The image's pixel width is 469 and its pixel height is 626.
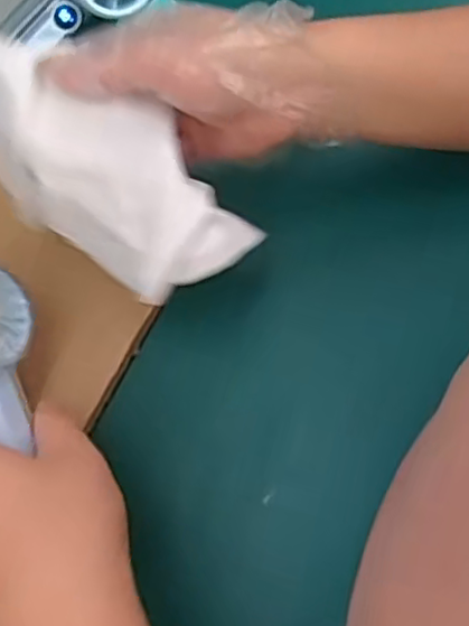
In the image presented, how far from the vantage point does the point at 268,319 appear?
0.443 meters

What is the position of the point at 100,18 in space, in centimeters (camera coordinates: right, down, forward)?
(-8.4, -18.6, 45.6)

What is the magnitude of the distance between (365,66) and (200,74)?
8.2cm

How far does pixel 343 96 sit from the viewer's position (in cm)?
35.2

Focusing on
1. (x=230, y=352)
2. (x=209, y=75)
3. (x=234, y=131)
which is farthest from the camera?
(x=230, y=352)

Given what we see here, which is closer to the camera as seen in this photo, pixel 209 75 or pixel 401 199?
pixel 209 75

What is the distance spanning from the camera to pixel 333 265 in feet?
1.478

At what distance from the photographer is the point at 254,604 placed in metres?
0.401

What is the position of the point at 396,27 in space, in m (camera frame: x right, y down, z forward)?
(0.081, -0.143, 0.355)

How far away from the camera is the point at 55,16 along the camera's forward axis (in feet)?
1.477

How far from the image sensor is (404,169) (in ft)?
1.464

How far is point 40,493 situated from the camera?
0.339m

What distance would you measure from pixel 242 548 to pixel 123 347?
0.417 feet

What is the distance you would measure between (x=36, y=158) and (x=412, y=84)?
18.7cm

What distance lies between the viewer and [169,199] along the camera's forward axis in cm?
35.0

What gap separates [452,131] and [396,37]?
6.2cm

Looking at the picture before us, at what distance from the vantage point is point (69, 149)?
350mm

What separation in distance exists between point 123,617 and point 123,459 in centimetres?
10.0

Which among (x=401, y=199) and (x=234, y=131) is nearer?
(x=234, y=131)

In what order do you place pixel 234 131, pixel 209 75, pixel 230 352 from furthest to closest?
pixel 230 352
pixel 234 131
pixel 209 75

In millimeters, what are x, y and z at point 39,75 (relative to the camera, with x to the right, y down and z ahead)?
(-89, -111, 340)

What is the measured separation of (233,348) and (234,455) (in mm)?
59
